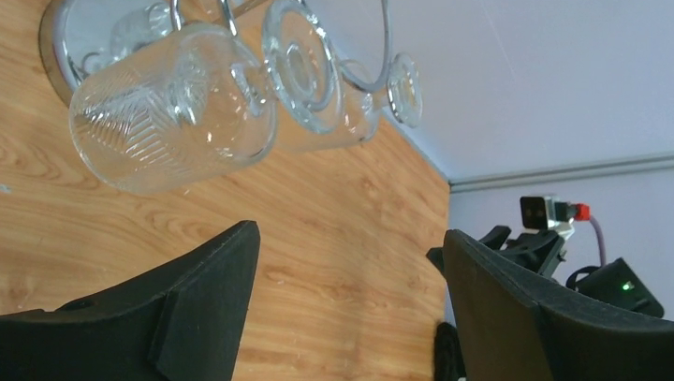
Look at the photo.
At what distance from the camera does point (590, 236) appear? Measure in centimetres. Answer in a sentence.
Relative to the camera, point (590, 236) sits at a depth of 83.9 centimetres.
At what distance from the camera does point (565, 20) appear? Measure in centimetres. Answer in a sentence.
Relative to the camera, point (565, 20) sits at a depth of 53.8 centimetres.
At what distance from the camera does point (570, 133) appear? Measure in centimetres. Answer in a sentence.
Relative to the camera, point (570, 133) sits at a depth of 78.3 centimetres.
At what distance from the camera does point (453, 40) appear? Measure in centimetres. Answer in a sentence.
Relative to the camera, point (453, 40) sits at a depth of 60.3 centimetres.
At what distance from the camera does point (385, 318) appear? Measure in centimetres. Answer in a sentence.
Relative to the camera, point (385, 318) sits at a depth of 68.7 centimetres.
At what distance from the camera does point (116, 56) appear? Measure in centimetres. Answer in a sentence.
Relative to the camera, point (116, 56) sits at a depth of 34.7 centimetres.
